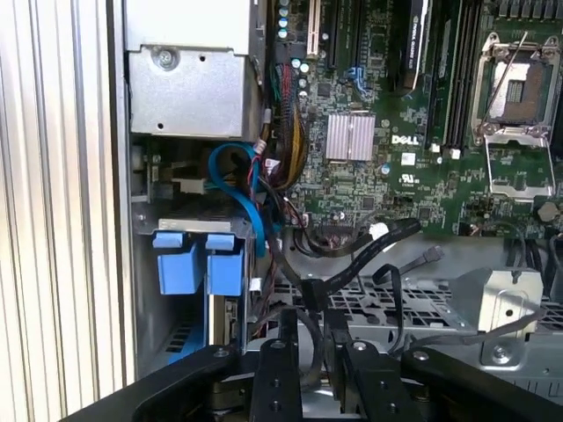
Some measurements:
closer: the point at (x=493, y=103) or the point at (x=539, y=296): The point at (x=539, y=296)
closer: the point at (x=473, y=178) or the point at (x=227, y=254): The point at (x=227, y=254)
closer: the point at (x=35, y=238) or the point at (x=550, y=192): The point at (x=550, y=192)
the point at (x=369, y=278) range from camera: 14.7 in
distance from the point at (x=227, y=254) to the point at (x=550, y=192): 11.8 in
dist the point at (x=35, y=238) to the point at (x=493, y=103): 19.3 in
